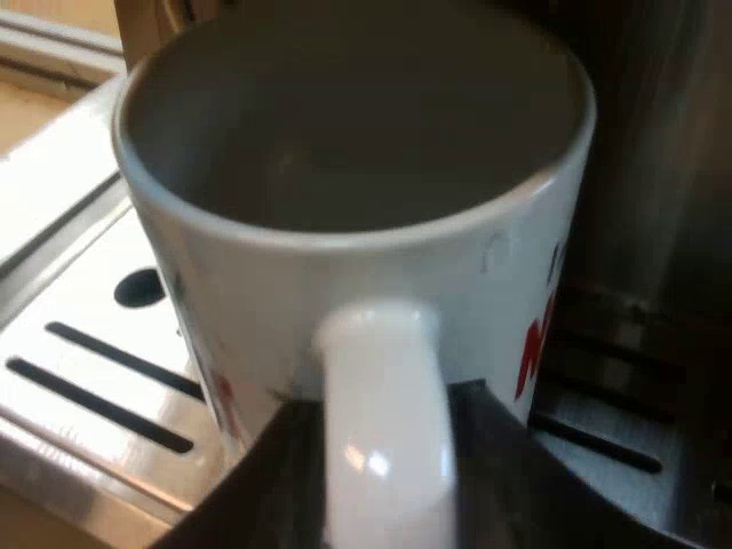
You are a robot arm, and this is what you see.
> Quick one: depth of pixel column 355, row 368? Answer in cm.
9.7 cm
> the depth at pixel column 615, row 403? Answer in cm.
19.6 cm
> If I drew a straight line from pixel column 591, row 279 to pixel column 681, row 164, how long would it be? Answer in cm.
5.2 cm
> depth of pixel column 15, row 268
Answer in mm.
241 mm
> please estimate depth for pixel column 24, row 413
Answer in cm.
19.8 cm
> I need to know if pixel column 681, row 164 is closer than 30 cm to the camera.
yes
